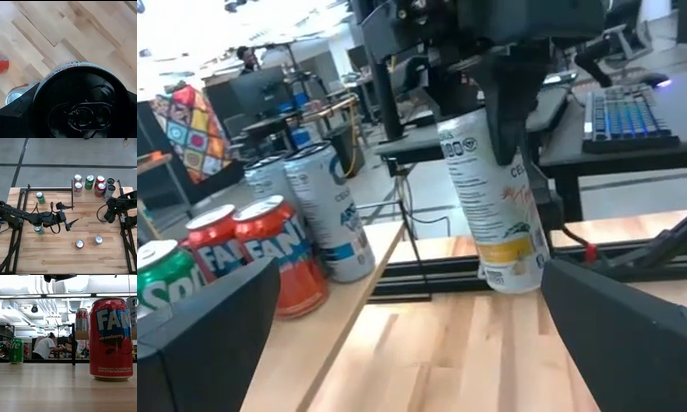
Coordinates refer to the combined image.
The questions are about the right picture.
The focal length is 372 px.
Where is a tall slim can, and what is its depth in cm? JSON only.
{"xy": [496, 196], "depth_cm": 28.5}
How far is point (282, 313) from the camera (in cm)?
39.0
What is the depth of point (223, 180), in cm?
576.4
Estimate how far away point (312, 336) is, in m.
0.36
